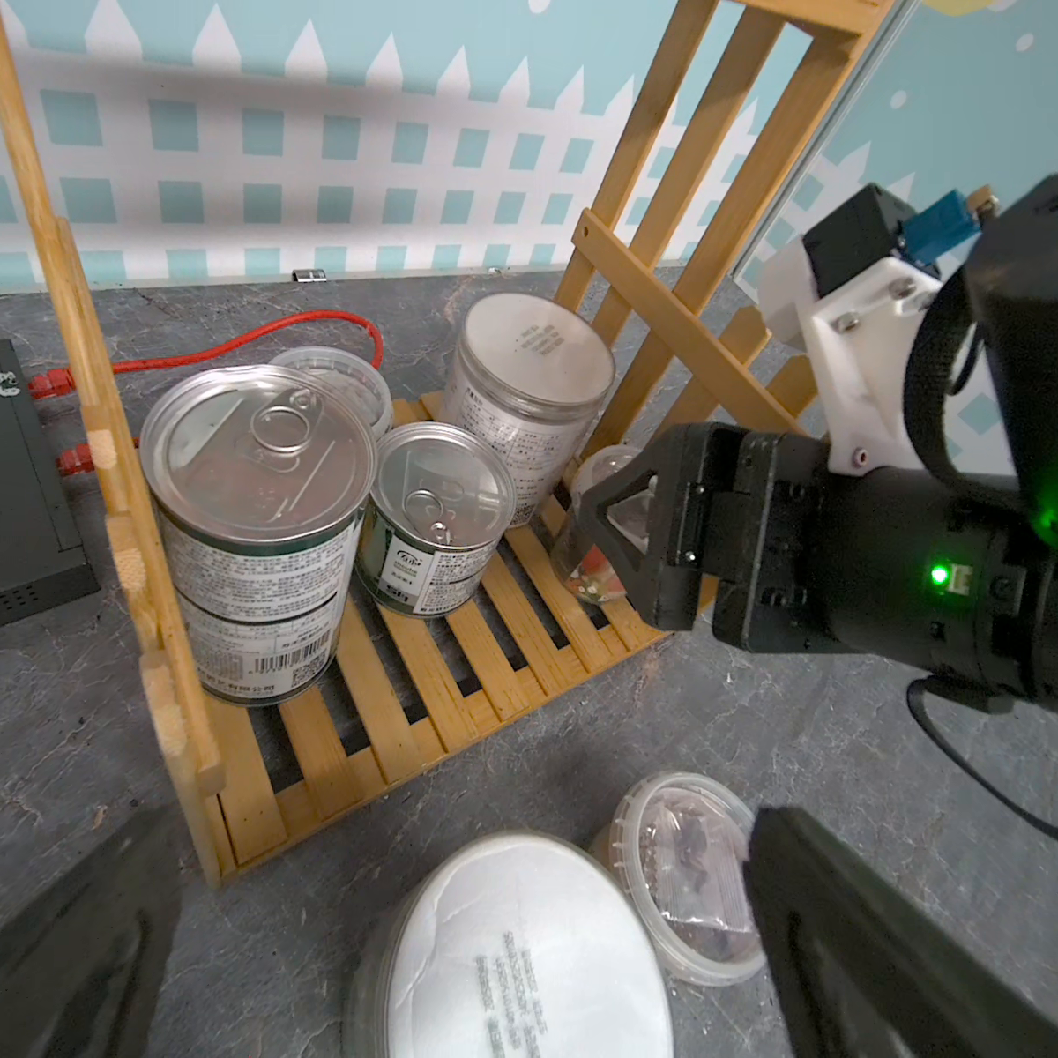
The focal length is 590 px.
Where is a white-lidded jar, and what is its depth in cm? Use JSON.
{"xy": [529, 387], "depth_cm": 28.7}
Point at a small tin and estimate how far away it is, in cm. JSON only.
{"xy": [441, 509], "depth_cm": 28.1}
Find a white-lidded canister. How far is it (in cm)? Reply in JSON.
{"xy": [511, 960], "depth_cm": 16.7}
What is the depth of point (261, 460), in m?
0.19
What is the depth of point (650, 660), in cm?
36.1
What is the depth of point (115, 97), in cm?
37.8
